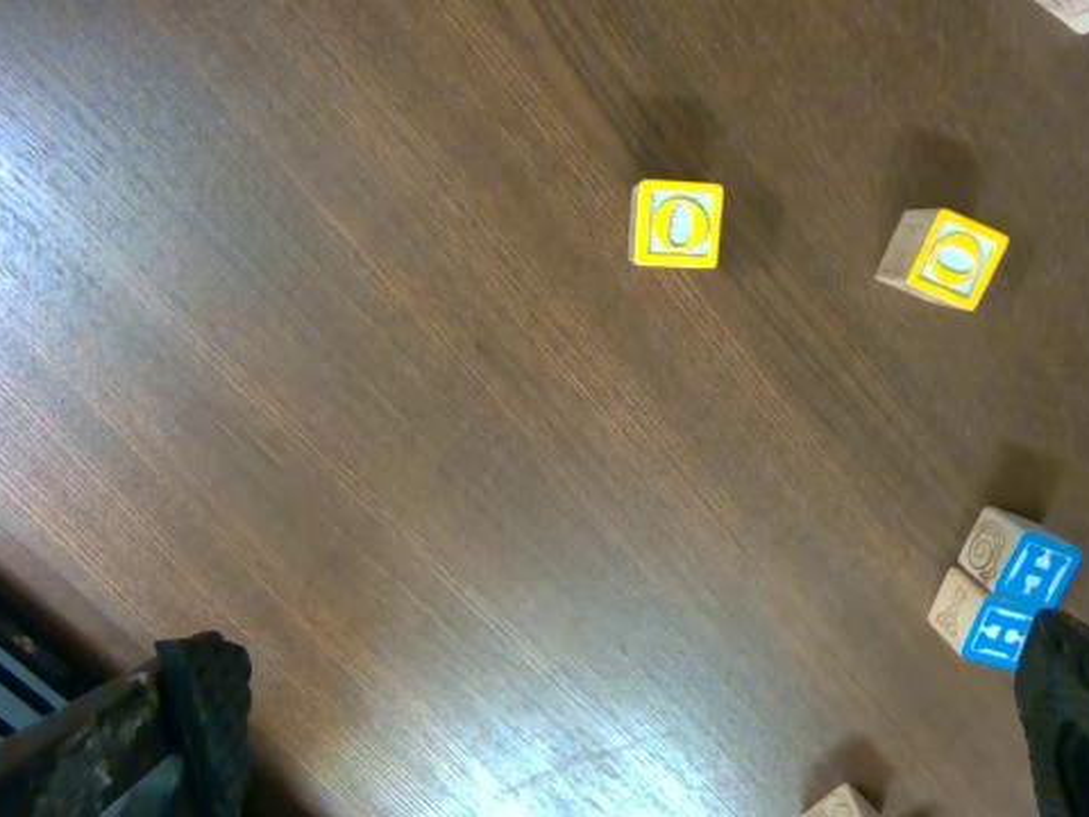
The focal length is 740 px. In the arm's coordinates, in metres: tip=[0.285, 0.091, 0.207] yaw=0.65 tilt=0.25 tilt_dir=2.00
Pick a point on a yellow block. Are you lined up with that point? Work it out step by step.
Yellow block: pixel (679, 207)
Spot straight below the gripper: (579, 382)
Error right in the image: about 0.035 m
Error up in the image: about 0.070 m
Image right, in the arm's axes = (cos(yaw), sin(yaw)) = (cos(0.65), sin(0.65)) = (0.796, 0.605)
Image up, in the arm's axes = (-sin(yaw), cos(yaw)) = (-0.605, 0.796)
Move = error right * image right + error up * image up = 0.035 * (0.796, 0.605) + 0.070 * (-0.605, 0.796) = (-0.014, 0.077) m
Target = tip + move = (0.285, 0.091) + (-0.014, 0.077) = (0.271, 0.168) m
Distance to move = sqrt((-0.014)^2 + 0.077^2) = 0.078 m
Lined up (within 0.02 m)? 0.078 >= 0.02, so no
